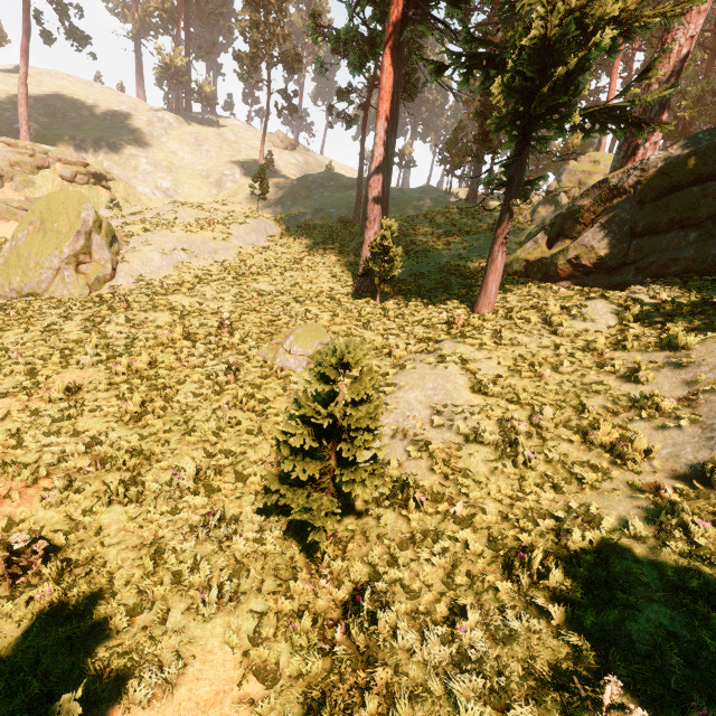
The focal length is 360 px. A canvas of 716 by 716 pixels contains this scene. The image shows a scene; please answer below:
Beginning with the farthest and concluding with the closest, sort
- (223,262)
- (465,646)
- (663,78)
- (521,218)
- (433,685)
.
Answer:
1. (521,218)
2. (223,262)
3. (663,78)
4. (465,646)
5. (433,685)

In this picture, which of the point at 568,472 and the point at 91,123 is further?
the point at 91,123

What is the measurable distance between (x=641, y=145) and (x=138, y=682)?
22181 millimetres

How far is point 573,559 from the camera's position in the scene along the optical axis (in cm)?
481

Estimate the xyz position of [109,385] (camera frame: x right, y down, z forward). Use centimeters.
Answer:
(-649, 71, 933)

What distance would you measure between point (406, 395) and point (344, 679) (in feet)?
19.1

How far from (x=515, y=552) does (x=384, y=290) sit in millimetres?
14446

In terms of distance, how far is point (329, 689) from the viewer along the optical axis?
14.3 ft

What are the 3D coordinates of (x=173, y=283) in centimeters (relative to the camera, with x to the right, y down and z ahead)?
(-851, -344, 1655)

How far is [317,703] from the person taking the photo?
12.9 feet

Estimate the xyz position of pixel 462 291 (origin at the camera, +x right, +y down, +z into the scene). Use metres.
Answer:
(5.04, -3.21, 17.27)

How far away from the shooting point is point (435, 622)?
464 cm

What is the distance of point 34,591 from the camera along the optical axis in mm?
4762

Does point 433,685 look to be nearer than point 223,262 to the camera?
Yes

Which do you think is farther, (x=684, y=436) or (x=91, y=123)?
(x=91, y=123)

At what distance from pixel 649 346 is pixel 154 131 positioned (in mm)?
70274

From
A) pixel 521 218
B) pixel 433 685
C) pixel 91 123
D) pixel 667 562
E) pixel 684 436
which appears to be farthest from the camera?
pixel 91 123

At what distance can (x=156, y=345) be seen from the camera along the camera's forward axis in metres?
11.7

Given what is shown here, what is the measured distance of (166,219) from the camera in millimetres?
23672

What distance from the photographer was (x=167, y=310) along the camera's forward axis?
14258 millimetres

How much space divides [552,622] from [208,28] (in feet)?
341

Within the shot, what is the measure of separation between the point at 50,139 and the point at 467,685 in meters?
65.7

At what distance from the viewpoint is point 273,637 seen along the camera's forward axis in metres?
4.79
